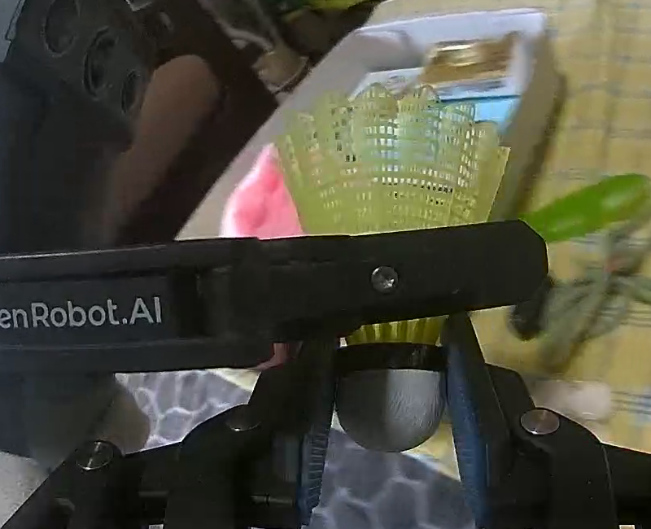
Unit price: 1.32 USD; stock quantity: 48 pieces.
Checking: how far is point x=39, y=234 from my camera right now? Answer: about 0.112 meters
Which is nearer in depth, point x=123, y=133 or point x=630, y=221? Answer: point x=123, y=133
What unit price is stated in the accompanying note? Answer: 1.32 USD
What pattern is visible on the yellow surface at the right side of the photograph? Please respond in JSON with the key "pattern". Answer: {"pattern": "checked"}
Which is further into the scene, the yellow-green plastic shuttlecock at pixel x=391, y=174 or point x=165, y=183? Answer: point x=165, y=183
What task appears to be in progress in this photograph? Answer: The gripper appears to be grasping a shuttlecock in order to pick it up or move it.
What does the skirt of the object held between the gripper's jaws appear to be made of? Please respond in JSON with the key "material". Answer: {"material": "plastic"}
